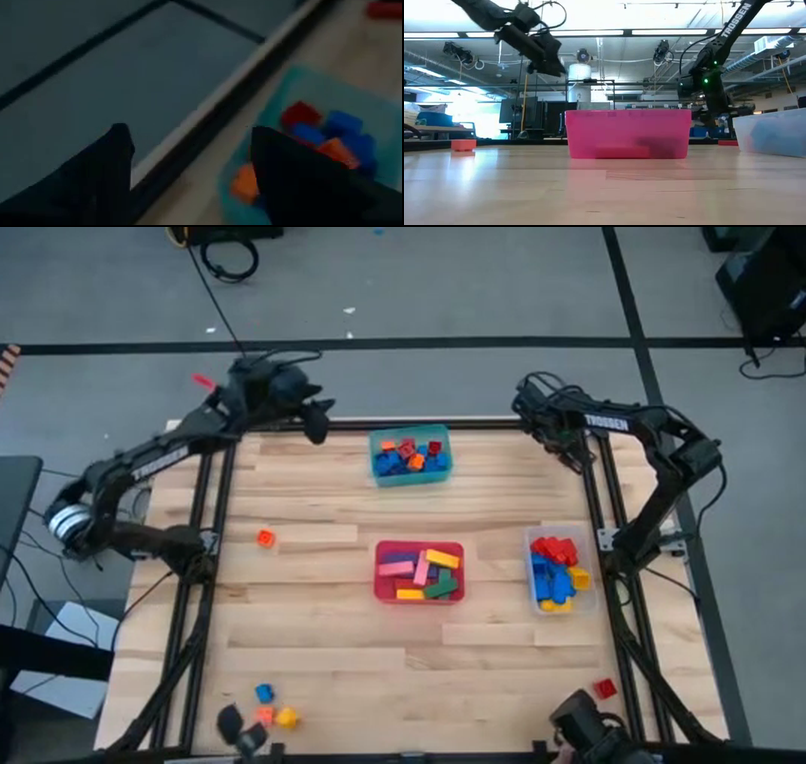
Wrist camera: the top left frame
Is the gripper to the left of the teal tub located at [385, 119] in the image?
Yep
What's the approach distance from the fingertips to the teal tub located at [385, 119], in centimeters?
21.5
